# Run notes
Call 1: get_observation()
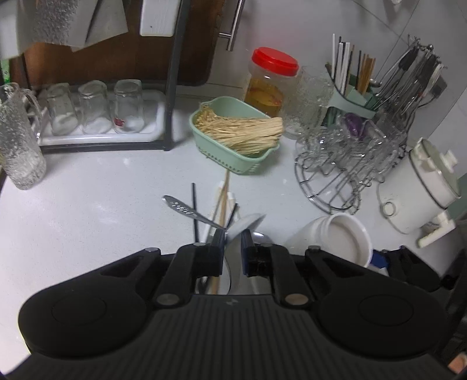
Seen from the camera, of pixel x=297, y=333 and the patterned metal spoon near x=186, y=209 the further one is the patterned metal spoon near x=186, y=209.
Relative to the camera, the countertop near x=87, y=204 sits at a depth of 26.2 cm.
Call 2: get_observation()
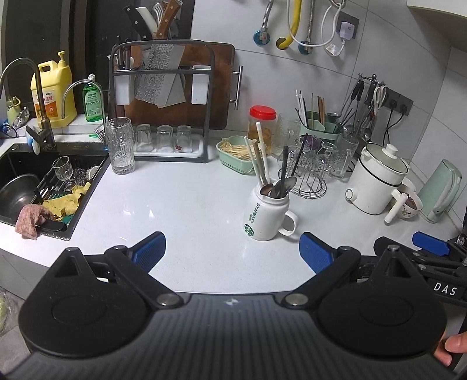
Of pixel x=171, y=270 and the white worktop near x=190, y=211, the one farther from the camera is the white worktop near x=190, y=211.
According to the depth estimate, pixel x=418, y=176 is 89.9 cm from the camera.
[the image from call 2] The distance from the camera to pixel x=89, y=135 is 75.6 cm.
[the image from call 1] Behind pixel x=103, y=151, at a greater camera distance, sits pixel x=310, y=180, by 9.4 cm.
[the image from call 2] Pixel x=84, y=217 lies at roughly 45.4 cm from the camera.
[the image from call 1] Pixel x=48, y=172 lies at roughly 26.6 cm from the camera.
